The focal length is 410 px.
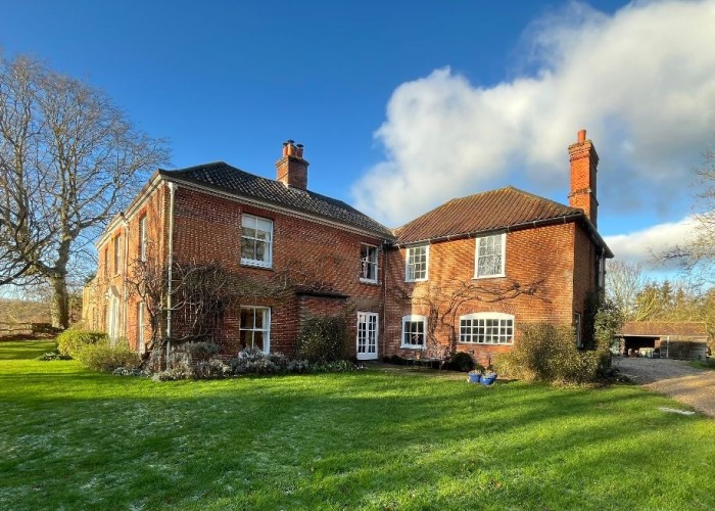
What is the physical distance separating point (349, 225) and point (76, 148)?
68.2 ft

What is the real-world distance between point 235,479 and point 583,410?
758cm

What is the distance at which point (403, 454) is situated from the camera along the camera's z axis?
554cm

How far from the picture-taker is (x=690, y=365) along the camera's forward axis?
2609 centimetres

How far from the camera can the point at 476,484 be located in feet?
15.1

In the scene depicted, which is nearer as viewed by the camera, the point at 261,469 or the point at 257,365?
the point at 261,469

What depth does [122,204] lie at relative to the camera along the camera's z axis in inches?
1169

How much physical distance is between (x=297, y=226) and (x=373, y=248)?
15.6 ft

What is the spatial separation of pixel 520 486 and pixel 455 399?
16.1 ft

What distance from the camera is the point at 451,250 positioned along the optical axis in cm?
1720

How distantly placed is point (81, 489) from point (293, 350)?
1062cm

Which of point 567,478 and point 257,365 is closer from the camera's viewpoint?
point 567,478

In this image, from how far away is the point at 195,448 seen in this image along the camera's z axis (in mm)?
5621

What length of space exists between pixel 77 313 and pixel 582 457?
4076 cm

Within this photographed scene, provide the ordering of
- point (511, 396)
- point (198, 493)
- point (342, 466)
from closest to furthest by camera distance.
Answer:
point (198, 493), point (342, 466), point (511, 396)

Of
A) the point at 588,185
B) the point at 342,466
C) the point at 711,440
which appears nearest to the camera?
the point at 342,466

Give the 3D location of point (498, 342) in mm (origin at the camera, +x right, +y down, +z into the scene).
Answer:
(5258, 3246, 15258)

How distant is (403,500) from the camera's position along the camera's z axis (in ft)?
13.7

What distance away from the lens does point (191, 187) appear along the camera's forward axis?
42.5 feet

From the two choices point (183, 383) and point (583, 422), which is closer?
point (583, 422)

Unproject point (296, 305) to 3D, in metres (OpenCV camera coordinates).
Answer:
(-2.26, 1.84, 15.23)

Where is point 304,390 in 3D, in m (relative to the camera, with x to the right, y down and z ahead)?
(-1.27, 3.27, 9.91)

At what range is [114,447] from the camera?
221 inches
